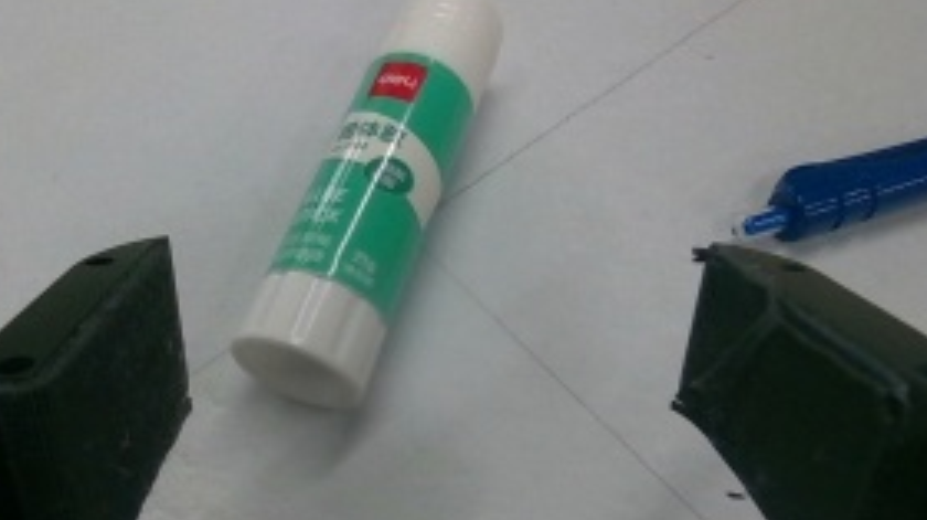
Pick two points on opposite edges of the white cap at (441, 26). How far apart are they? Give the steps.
True span ≈ 2.1 cm
Edges: (408, 7), (494, 56)
Span in the image = √((494 - 408)² + (56 - 7)²) = 99 px
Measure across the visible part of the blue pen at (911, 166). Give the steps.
True span ≈ 1.3 cm
Edges: (906, 145), (920, 200)
Span in the image = √((920 - 906)² + (200 - 145)²) = 57 px
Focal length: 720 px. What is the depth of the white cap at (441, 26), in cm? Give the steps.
Distance = focal length · true span / span in the image = 720 · 2.1 / 99 = 15.3 cm
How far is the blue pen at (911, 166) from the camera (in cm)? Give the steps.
Distance = focal length · true span / span in the image = 720 · 1.3 / 57 = 16.4 cm
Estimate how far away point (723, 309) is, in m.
0.10
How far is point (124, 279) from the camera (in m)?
0.09
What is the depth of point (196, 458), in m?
0.13
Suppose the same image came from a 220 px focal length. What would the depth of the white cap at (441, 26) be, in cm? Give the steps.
Distance = focal length · true span / span in the image = 220 · 2.1 / 99 = 4.7 cm
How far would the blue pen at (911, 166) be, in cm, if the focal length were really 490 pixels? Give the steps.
Distance = focal length · true span / span in the image = 490 · 1.3 / 57 = 11.2 cm
